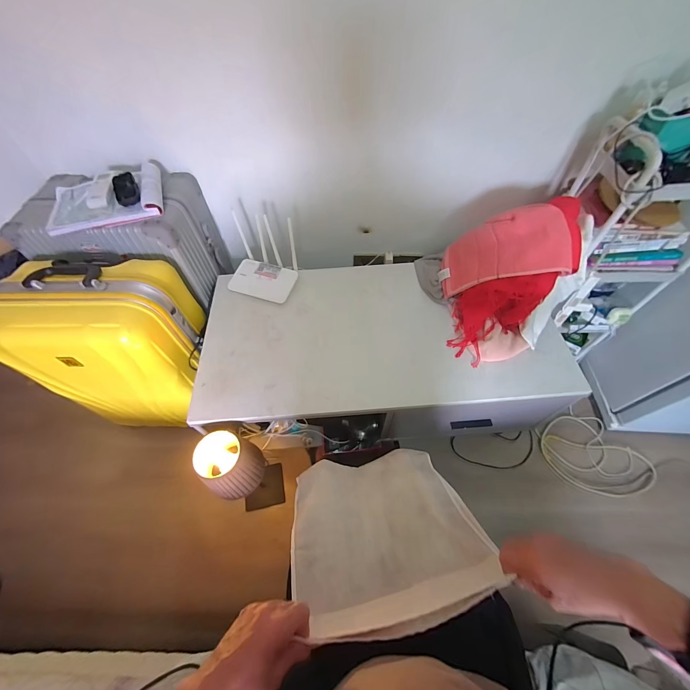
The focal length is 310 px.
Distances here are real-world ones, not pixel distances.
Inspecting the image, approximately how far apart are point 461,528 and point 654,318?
3.573 feet

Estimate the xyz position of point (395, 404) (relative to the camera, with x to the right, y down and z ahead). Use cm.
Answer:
(12.0, 14.2, 72.9)

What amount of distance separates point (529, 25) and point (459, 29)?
15.9cm

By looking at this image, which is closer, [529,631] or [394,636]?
[394,636]

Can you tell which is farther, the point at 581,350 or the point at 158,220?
the point at 581,350

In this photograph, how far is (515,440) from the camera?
3.893 ft

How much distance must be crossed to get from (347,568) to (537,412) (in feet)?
2.20

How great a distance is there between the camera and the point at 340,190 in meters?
1.03

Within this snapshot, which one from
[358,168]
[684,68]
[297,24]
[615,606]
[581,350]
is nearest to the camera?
[615,606]

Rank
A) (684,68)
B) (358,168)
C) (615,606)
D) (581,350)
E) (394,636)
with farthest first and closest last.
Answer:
(581,350) > (358,168) > (684,68) > (394,636) > (615,606)

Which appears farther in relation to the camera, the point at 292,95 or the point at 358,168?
the point at 358,168

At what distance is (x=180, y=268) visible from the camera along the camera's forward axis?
33.36 inches

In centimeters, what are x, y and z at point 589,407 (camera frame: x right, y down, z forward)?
(106.6, 27.2, 133.1)

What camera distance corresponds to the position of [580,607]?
0.35 metres

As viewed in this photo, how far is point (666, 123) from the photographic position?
0.62 meters

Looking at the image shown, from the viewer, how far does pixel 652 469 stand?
1.13 meters

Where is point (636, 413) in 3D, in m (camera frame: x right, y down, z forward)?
(1.087, 0.255, 1.137)

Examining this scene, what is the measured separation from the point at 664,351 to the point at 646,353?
4.9 centimetres

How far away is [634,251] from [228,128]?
117.1 cm

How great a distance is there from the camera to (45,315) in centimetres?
62.3

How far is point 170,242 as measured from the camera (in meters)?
0.78

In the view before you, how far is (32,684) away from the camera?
0.46m

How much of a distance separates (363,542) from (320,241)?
36.79 inches
